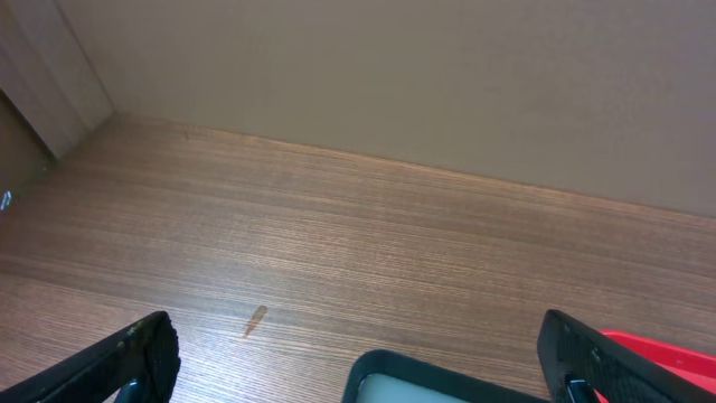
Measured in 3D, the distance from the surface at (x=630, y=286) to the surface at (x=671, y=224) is 4.9 in.
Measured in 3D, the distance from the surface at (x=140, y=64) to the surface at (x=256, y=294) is 14.5 in.
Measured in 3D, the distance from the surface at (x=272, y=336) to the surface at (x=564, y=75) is 15.3 in.
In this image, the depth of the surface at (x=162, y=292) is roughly 14.6 in.
